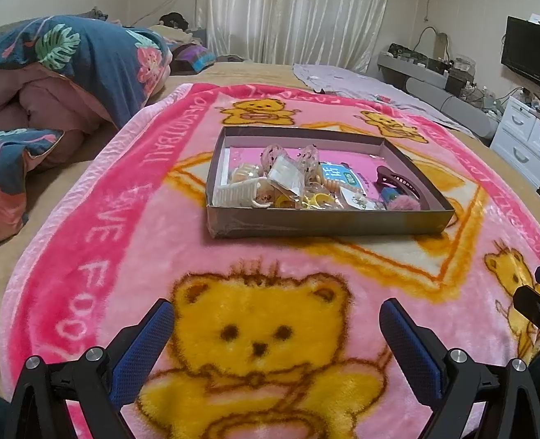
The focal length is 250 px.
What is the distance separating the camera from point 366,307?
194mm

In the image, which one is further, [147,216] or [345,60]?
[345,60]

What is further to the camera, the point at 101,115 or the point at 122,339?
the point at 101,115

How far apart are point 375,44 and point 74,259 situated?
3335 millimetres

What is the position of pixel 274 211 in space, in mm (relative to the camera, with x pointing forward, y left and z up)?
(235, -4, 7)

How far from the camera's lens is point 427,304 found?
19.8 cm

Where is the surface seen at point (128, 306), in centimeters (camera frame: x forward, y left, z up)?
(18.0, 12.0, -7.2)

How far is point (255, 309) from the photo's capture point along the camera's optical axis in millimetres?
190

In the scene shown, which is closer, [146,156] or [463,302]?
[463,302]

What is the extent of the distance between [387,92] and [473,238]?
1.115 meters

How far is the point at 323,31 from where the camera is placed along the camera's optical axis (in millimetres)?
2176

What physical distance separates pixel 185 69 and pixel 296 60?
5.894ft

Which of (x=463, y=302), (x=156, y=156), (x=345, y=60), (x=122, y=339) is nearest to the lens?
(x=122, y=339)

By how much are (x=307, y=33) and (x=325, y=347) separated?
295.6 centimetres

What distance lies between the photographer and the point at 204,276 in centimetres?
21.1

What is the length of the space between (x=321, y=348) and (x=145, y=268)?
0.555ft

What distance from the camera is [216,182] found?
306 mm

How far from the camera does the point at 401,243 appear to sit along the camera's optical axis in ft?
0.873

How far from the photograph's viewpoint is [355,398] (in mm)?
140

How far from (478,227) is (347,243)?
263mm

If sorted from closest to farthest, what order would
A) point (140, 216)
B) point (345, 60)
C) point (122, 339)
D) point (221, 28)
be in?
point (122, 339) < point (140, 216) < point (221, 28) < point (345, 60)

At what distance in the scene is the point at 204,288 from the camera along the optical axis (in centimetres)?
20.0

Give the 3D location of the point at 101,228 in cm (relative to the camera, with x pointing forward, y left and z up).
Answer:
(25.1, 19.9, -0.8)
